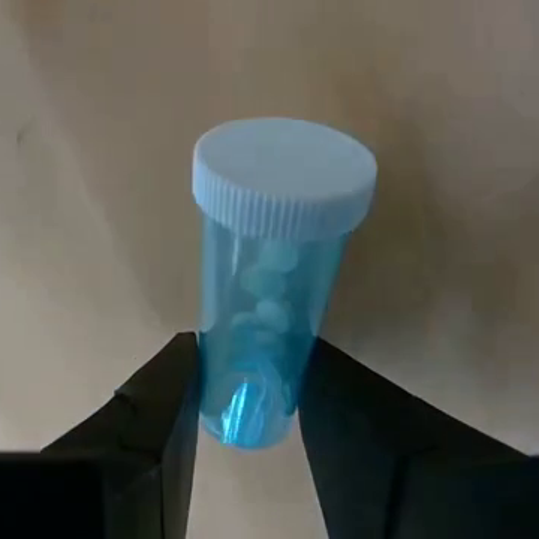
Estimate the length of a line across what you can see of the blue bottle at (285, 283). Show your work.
Real size ~ 6.3 cm
Edges: (285, 119), (285, 434)
Size in pixels = 434 - 119 = 315 px
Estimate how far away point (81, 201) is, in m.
0.107
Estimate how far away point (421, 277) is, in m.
0.096
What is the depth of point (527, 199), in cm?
8.7
